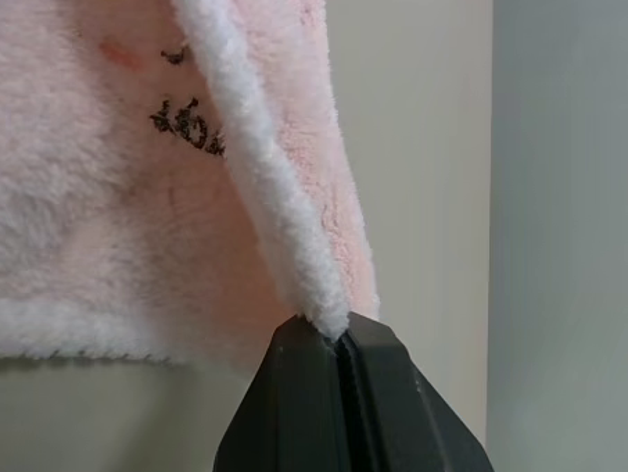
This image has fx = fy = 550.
the surface at (185,201) to the surface at (11,188) straight line	1.3 inches.
distance from camera to the towel near (38,147)	3.1 inches.
depth reading for the surface at (254,397)	2.7 inches.
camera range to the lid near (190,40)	Not in this picture.
